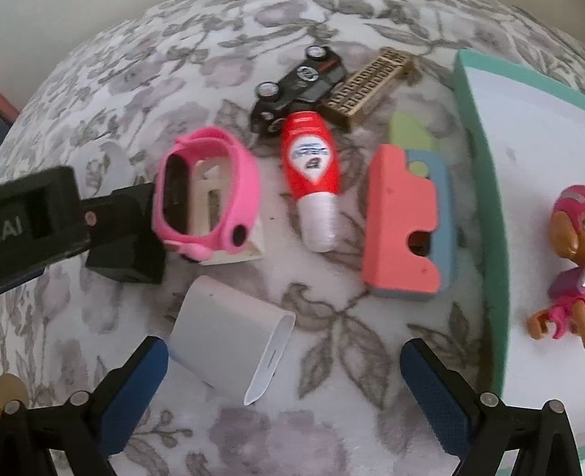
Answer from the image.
proximity winner the spot at x=316, y=392 vs the spot at x=91, y=307 - the spot at x=316, y=392
the spot at x=250, y=346 distance from lens - 97 millimeters
true distance the spot at x=279, y=317 to the spot at x=250, y=346 - 15 millimeters
lens-to-spot at x=251, y=27 distance - 222 millimeters
the spot at x=187, y=383 depth from viewpoint - 121 millimeters
depth to the spot at x=279, y=317 - 100 millimeters
the spot at x=469, y=236 camera range - 120 millimeters
the spot at x=187, y=383 / the spot at x=251, y=27 distance - 304 millimeters
